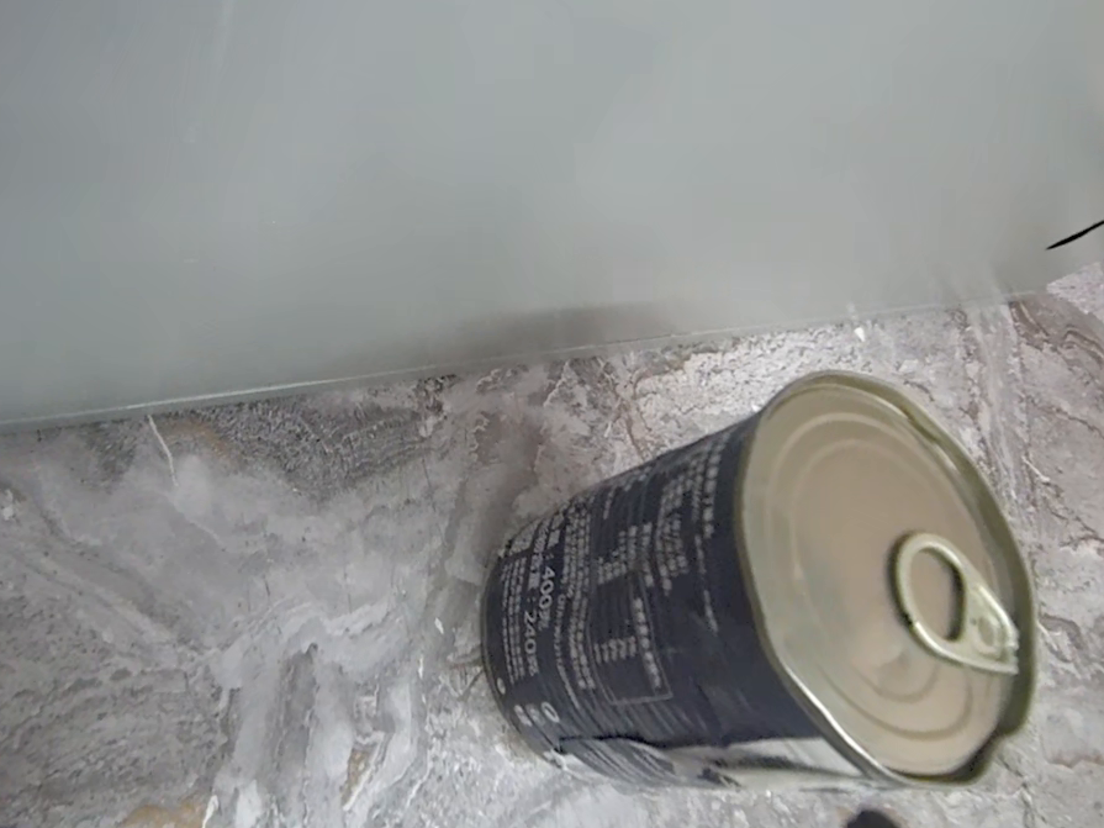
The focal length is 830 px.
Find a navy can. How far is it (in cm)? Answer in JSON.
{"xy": [764, 620], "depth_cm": 14.4}
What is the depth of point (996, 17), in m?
0.149
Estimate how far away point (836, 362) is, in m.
0.336
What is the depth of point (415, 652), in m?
0.227
